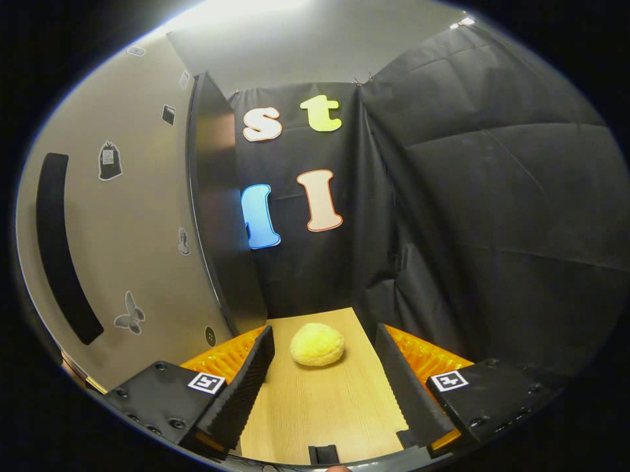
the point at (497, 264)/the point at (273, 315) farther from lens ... point at (273, 315)
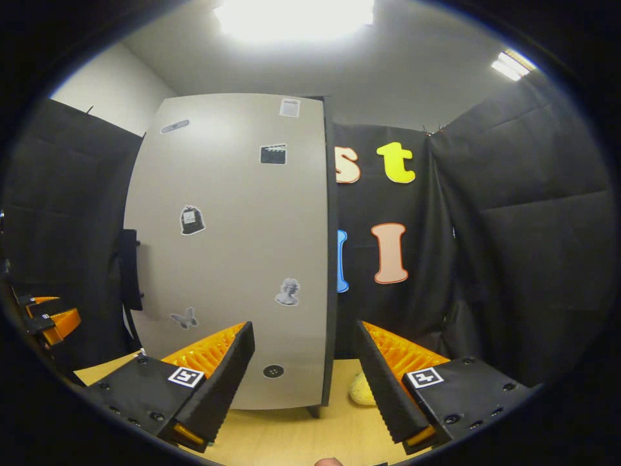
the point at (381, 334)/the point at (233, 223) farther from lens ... point at (233, 223)
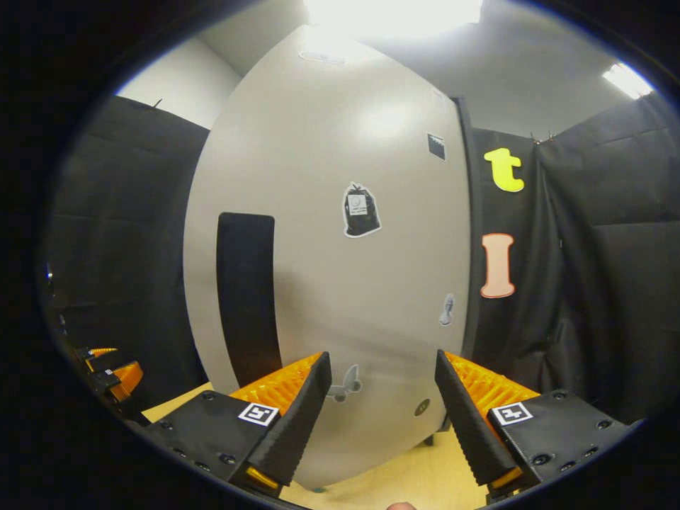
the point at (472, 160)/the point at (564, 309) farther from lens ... point at (564, 309)
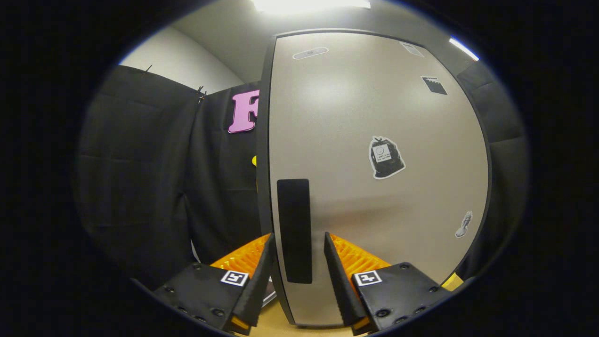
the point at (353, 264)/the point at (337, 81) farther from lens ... point at (337, 81)
